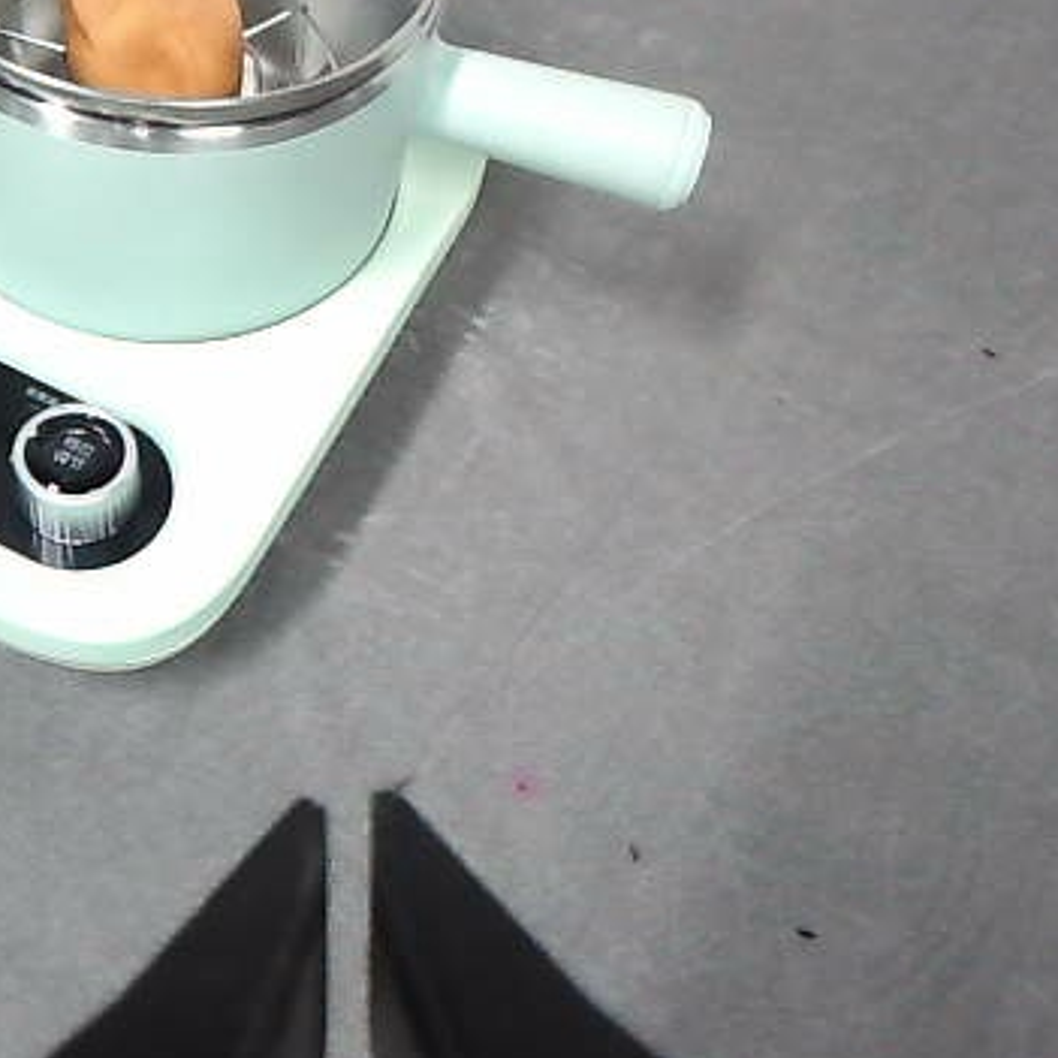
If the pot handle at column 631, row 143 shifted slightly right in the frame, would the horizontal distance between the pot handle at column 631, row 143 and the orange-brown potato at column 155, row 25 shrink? No.
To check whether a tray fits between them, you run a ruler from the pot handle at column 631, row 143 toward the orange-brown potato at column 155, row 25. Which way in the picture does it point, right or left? Left.
